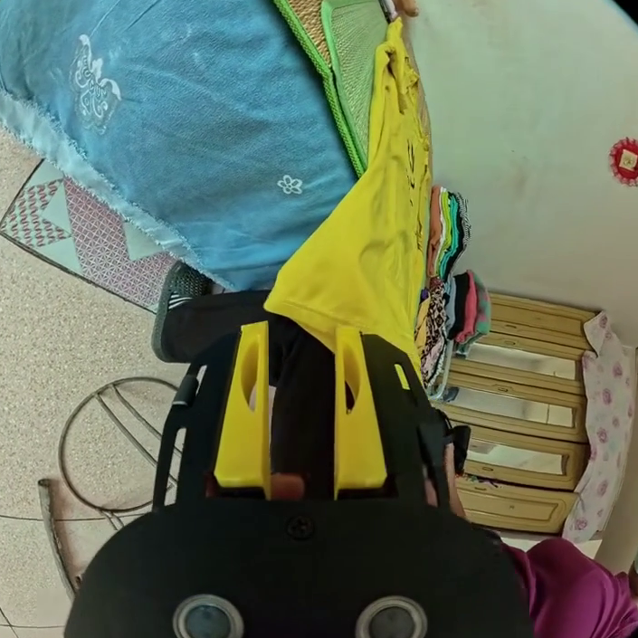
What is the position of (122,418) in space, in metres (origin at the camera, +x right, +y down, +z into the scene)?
(-0.627, 0.312, 0.621)

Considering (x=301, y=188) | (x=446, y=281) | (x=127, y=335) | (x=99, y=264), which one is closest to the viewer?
(x=301, y=188)

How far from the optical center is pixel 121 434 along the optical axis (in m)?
0.620

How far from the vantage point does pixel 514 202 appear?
123.9 cm

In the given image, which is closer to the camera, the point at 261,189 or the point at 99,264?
the point at 261,189

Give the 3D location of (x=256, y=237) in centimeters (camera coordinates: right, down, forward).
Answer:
(-9.2, -12.3, 36.3)

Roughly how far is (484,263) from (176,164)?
88.91 inches

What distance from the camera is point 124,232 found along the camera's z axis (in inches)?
22.80

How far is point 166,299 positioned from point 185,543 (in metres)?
0.791

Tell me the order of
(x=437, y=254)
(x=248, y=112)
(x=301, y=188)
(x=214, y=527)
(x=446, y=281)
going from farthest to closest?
(x=446, y=281)
(x=437, y=254)
(x=301, y=188)
(x=248, y=112)
(x=214, y=527)

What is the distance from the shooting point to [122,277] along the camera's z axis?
59.8cm

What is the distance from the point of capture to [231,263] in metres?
0.437

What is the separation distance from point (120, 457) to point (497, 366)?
8.518ft

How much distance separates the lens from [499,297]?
2.070 meters

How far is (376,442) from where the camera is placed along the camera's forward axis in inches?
2.74

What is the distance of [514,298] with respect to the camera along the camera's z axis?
2009 mm

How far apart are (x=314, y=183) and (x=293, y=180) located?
0.023 metres

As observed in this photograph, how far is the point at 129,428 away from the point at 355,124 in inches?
37.98

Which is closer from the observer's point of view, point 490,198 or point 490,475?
point 490,198

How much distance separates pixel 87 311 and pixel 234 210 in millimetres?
564

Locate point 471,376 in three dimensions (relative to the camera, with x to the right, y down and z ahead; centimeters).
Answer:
(137.3, 49.4, 200.8)

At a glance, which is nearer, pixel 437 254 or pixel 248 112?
pixel 248 112

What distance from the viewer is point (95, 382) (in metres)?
0.544
